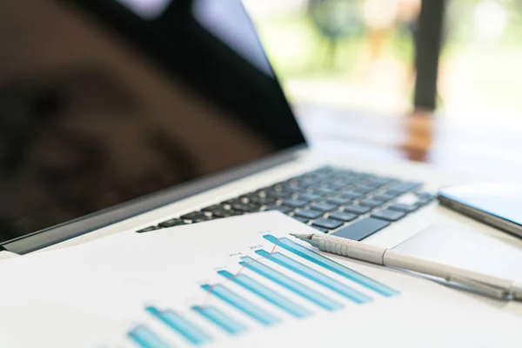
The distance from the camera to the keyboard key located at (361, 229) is 0.527 m.
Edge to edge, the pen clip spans 0.005 m.
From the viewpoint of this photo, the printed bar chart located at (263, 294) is 0.435 m away.
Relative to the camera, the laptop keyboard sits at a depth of 0.572 m.
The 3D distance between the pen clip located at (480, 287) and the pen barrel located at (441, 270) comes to 0.022 m.
